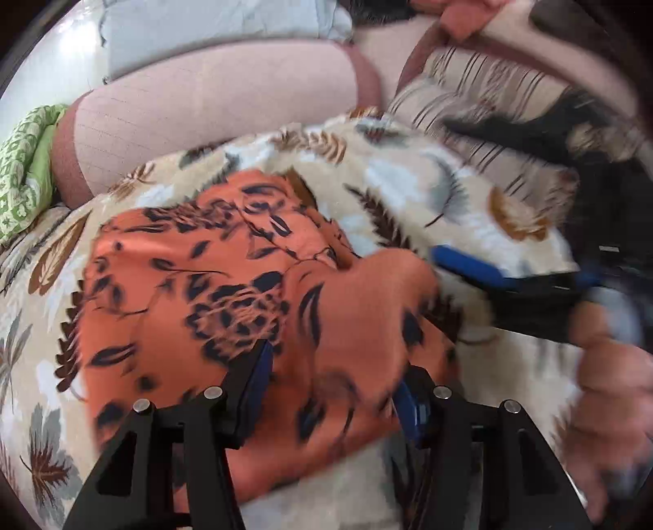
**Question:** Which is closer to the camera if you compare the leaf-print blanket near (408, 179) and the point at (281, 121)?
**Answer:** The leaf-print blanket near (408, 179).

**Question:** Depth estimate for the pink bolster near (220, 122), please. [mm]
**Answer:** 384 millimeters.

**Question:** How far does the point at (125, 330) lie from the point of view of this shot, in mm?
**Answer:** 132 millimeters.

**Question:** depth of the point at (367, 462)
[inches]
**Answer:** 5.6 inches.

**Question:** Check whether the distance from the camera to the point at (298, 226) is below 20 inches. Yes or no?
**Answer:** Yes.

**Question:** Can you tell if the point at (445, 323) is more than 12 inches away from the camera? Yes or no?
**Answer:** No.

